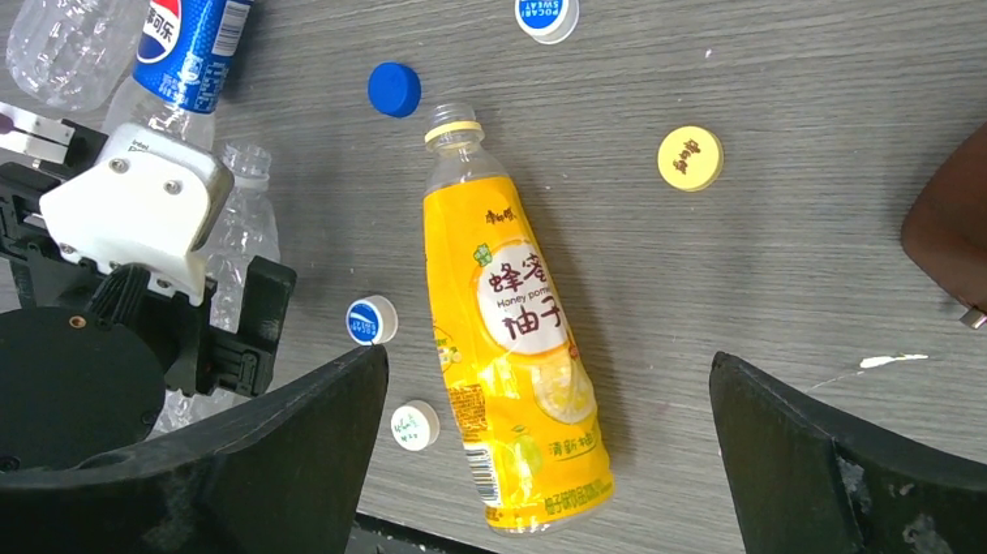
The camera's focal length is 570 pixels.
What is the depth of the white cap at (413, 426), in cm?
36.8
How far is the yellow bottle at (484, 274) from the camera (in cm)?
27.8
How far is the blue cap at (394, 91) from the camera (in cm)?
32.3
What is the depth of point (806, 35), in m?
0.25
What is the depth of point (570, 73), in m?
0.29
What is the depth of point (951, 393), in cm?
24.6
